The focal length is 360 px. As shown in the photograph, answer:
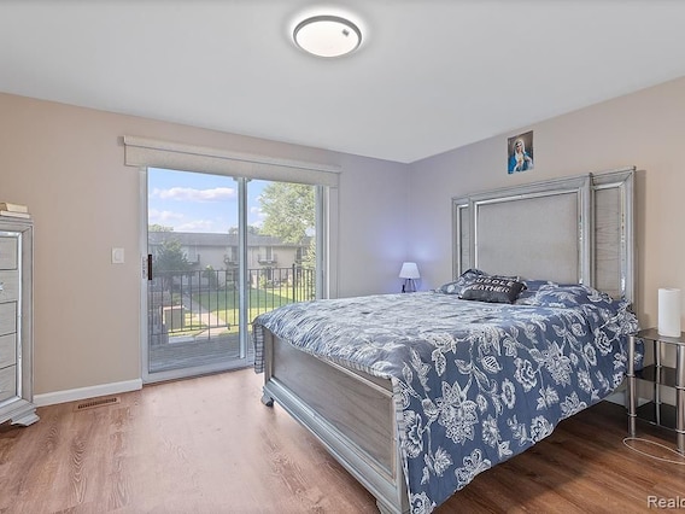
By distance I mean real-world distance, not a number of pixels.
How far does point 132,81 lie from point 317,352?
2282 mm

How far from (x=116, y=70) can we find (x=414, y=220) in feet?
11.6

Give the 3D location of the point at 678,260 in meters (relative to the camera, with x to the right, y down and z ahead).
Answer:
(2.34, 0.02, 2.56)

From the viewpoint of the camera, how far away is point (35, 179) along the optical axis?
2809 mm

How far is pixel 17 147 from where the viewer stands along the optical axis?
9.02ft

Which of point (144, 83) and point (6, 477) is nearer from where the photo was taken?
point (6, 477)

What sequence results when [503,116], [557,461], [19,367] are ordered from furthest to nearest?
1. [503,116]
2. [19,367]
3. [557,461]

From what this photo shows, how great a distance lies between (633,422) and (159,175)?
13.7ft

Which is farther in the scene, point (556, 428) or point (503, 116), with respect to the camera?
point (503, 116)

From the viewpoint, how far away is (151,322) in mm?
3415

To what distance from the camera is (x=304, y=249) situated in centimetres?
424

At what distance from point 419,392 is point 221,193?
2.96 m

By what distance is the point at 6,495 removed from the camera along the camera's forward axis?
1.77 metres

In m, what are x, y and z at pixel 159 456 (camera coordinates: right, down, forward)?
(-1.07, 1.17, 2.12)

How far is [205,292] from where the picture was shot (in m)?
3.69

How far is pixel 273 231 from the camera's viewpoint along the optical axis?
4.04 metres

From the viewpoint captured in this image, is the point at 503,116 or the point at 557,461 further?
the point at 503,116

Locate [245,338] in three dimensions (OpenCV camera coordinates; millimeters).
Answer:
(-1035, 866, 3853)

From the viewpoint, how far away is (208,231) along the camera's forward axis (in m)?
3.67

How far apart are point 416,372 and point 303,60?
77.2 inches

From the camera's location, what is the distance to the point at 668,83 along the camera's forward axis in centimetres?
262

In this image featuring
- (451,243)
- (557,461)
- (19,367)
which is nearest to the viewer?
(557,461)

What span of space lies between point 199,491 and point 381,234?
3.45 metres
